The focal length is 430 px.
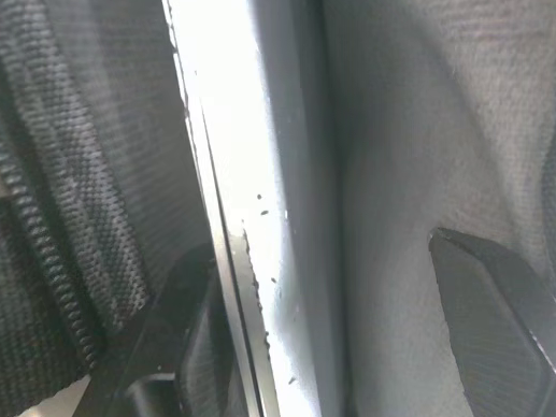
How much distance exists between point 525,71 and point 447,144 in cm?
2.7

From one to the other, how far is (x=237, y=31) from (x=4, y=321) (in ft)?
0.202

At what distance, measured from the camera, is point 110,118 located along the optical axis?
75mm

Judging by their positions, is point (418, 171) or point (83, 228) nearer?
point (83, 228)

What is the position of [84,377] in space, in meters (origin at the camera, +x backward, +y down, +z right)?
(-0.081, 0.032, -0.036)

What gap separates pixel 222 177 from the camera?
0.068 m

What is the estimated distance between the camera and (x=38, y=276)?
73 mm

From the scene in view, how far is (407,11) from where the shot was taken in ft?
0.287

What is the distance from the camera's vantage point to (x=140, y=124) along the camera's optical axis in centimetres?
7.9

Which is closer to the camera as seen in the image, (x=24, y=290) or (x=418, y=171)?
(x=24, y=290)

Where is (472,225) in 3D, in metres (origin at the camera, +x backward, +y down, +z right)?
(-0.090, 0.004, 0.043)

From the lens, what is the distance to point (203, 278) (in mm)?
75

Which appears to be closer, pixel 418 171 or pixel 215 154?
pixel 215 154

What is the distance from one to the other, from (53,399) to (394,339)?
0.104 meters

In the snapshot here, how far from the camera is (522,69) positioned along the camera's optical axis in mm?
68

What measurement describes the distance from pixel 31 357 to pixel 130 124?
4.4 cm

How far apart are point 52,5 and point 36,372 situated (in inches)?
2.39

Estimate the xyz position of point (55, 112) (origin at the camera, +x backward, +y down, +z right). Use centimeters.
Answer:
(-6.9, -1.5, -3.6)

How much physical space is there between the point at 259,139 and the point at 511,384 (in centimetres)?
5.7

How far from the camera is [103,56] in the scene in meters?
0.071

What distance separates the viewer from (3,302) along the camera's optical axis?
2.80 inches
